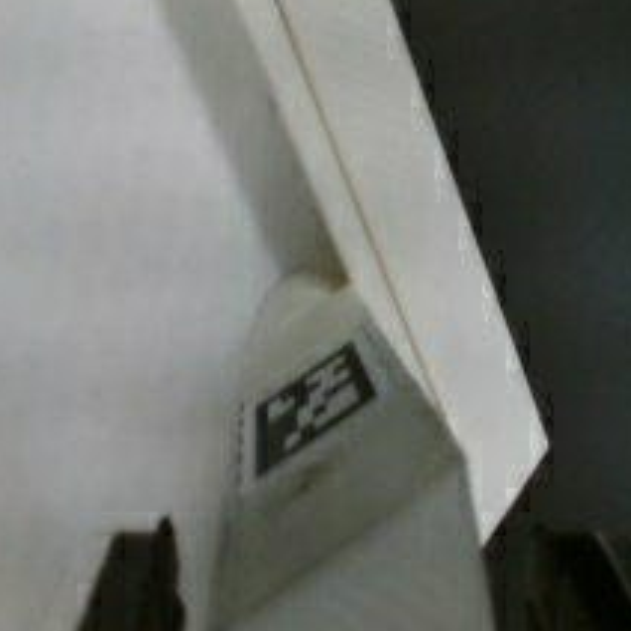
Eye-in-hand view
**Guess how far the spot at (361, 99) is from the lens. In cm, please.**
11.1

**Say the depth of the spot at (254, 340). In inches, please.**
5.2

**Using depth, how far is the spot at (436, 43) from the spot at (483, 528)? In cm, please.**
8.0

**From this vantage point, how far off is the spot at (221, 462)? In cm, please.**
14.4

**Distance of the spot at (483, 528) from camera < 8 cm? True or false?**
false

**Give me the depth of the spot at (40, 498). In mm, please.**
138

